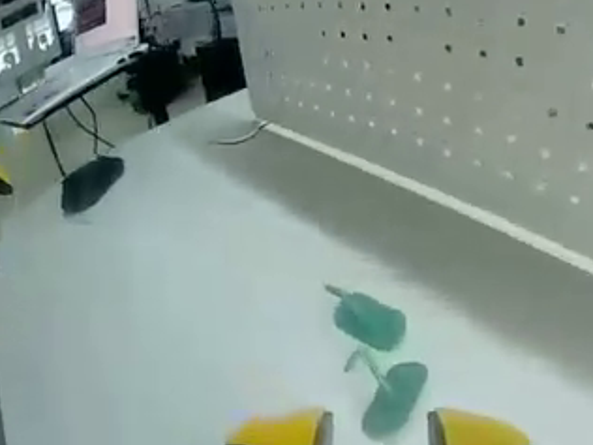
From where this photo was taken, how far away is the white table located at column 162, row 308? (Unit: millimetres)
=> 270
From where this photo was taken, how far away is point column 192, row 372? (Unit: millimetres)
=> 221
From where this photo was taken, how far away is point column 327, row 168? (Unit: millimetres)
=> 380
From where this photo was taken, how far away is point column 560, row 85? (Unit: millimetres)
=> 175
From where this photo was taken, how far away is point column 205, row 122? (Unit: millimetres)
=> 555
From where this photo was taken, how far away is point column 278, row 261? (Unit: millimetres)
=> 286
